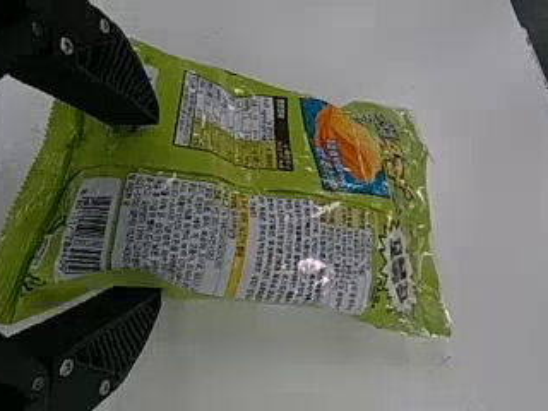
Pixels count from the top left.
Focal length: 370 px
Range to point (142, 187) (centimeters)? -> approximately 17.0 cm
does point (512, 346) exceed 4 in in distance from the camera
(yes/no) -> yes
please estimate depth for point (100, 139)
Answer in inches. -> approximately 7.1 in
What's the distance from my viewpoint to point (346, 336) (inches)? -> approximately 8.9 in
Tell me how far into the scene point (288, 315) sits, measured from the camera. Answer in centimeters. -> approximately 22.1 cm
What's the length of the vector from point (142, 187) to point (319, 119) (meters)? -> approximately 0.115 m
